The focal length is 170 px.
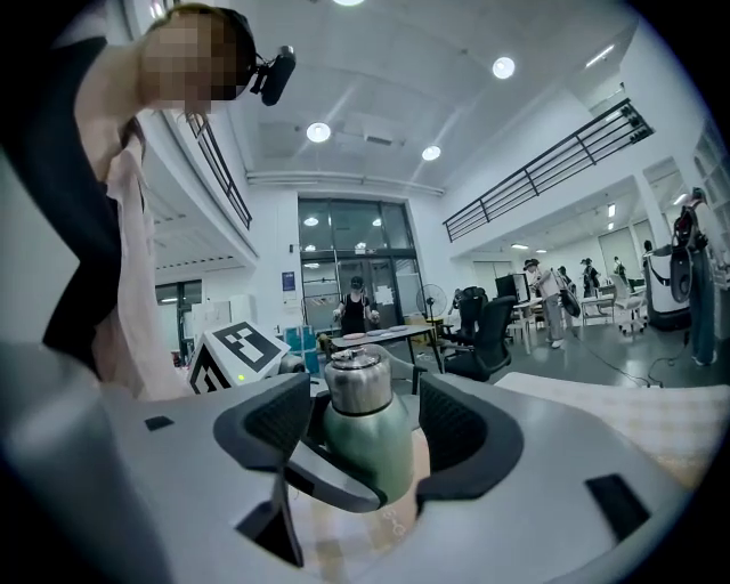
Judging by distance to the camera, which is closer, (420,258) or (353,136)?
(353,136)

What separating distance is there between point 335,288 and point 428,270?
109.31 inches

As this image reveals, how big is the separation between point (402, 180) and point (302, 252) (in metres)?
3.793

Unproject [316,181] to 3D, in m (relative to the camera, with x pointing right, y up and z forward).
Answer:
(-1.260, 2.973, 4.174)

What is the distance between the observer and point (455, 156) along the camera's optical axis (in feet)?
13.166

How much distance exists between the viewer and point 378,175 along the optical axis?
15.510 feet

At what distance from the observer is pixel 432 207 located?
17.970ft

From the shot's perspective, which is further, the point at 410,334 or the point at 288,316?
the point at 288,316

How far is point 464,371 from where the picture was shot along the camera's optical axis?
1174mm

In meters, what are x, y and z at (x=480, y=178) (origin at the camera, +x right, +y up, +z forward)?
(3.361, 3.189, 3.815)

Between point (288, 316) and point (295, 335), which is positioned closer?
point (295, 335)

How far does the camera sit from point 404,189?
5.164m

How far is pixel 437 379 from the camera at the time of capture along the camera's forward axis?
0.342ft

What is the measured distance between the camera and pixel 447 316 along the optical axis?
15.520 ft

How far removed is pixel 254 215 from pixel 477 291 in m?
5.048

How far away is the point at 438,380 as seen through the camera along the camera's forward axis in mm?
104

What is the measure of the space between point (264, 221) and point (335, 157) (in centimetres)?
254.0

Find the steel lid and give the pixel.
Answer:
(356, 381)
